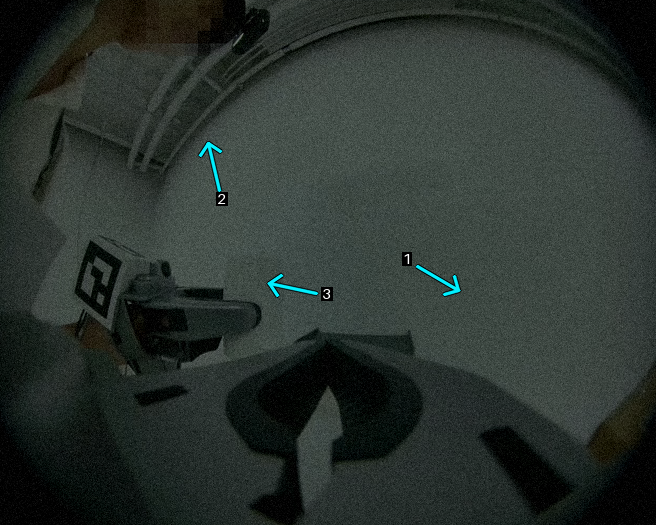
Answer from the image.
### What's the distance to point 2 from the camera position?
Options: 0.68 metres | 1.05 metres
0.68 metres

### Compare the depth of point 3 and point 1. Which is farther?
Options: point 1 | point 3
point 1

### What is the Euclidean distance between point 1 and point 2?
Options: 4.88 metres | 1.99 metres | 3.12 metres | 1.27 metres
1.27 metres

